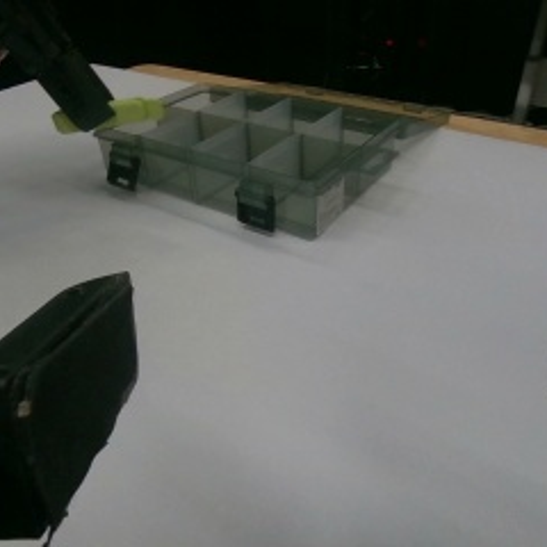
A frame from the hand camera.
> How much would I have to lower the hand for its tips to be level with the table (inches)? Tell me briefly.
The drop is 3.9 inches.
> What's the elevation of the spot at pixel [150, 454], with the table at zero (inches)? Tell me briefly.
It's 0.0 inches up.
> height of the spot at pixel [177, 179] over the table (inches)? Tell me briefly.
Its height is 0.7 inches.
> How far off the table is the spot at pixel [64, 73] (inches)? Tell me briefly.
Its height is 3.9 inches.
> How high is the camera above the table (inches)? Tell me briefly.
It's 6.8 inches up.
